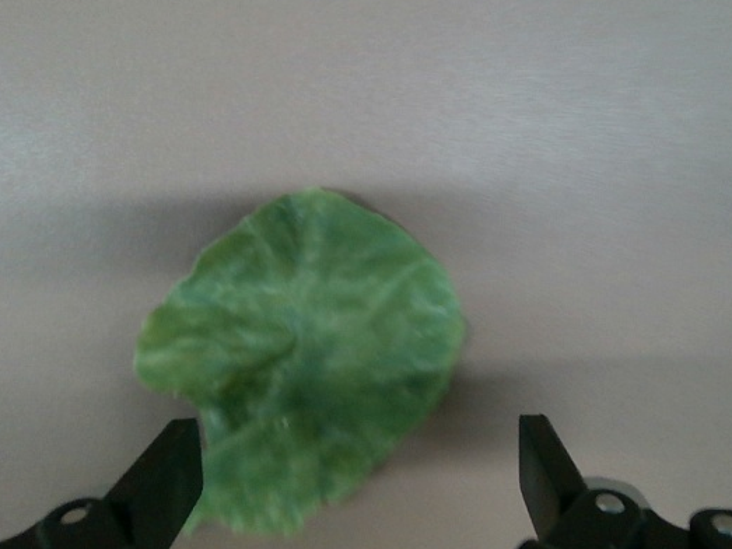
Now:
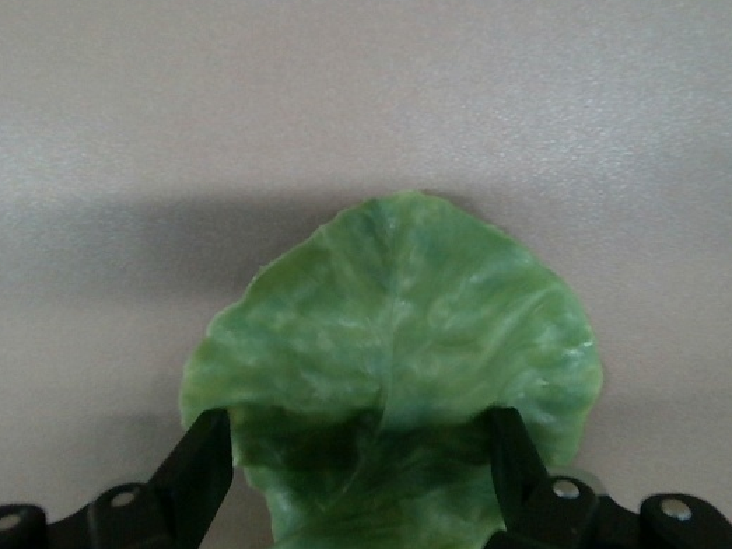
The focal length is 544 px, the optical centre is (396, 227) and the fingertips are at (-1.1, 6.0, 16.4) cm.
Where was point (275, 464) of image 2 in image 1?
[208, 391]
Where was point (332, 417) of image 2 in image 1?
[256, 359]
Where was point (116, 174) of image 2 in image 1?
[83, 166]
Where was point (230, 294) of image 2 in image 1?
[178, 268]
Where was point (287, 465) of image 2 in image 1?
[218, 392]
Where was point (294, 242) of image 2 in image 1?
[226, 229]
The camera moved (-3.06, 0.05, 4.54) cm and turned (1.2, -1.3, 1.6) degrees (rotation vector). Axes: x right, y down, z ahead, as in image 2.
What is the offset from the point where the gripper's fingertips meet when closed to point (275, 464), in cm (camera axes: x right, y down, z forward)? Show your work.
Same point in image 1: (208, 391)
Lens distortion: small
With the camera's turn undone = (208, 391) rotated by (-1.2, 1.3, -1.6) degrees = (225, 407)
Disparity in y = 407 - 464 = -57 px
Pixels from centre = 407 - 227 = 180 px
Depth = (focal length · move down - pixels from centre · move ahead) / disparity = (544 · 0.05 - 180 · 4.54) / (-57) = (27.2 - 817.2) / (-57) = -790 / (-57) = 13.9 cm
Right of the camera = (x - centre x) · depth / focal length = (275 - 396) · 13.9 / 544 = -3.1 cm
Down from the camera = (y - centre y) · depth / focal length = (464 - 227) · 13.9 / 544 = 6.1 cm
Offset = (right, down, depth) - fingertips = (-3.1, 6.1, 13.9) - (-1.1, 6.0, 16.4) = (-2.0, 0.1, -2.5) cm
Between the fingers? maybe
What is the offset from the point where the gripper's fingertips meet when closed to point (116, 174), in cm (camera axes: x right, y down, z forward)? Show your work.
Same point in image 1: (83, 166)
Lens distortion: small, but the parallax is too slight for a reliable depth
Depth by eye ≈ 15.6 cm
Right of the camera = (x - centre x) · depth / focal length = (116 - 396) · 15.6 / 544 = -8.0 cm
Down from the camera = (y - centre y) · depth / focal length = (174 - 227) · 15.6 / 544 = -1.5 cm
Offset = (right, down, depth) - fingertips = (-8.0, -1.5, 15.6) - (-1.1, 6.0, 16.4) = (-6.9, -7.5, -0.8) cm
Between the fingers? no
